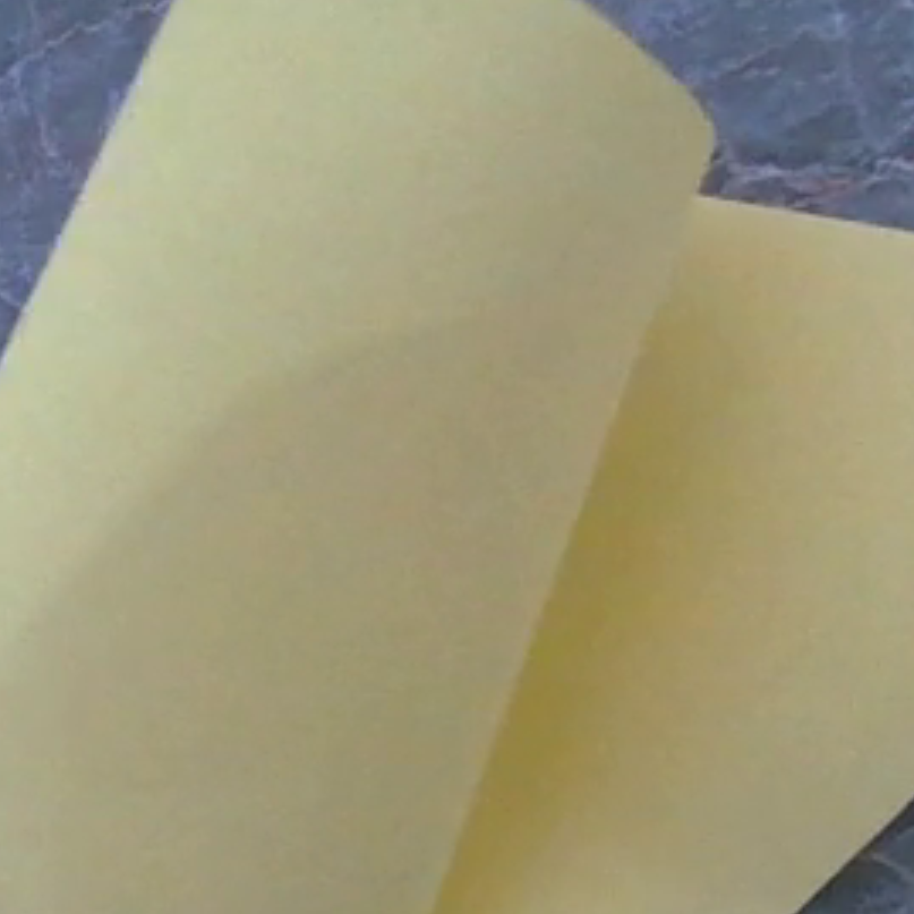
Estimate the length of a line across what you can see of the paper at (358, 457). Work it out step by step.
Actual span ~ 8.1 cm
Endpoints: (89, 184), (799, 906)
Span in the image = sqrt((799 - 89)**2 + (906 - 184)**2) = 1013 px
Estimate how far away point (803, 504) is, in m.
0.109
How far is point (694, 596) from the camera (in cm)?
11.3
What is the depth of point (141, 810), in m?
0.102
